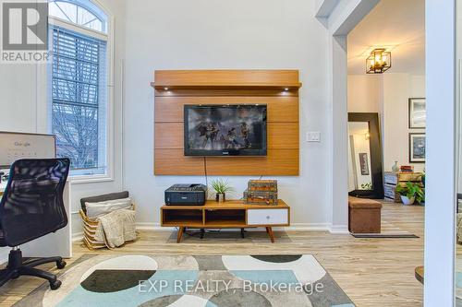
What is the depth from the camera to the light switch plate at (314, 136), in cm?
312.9
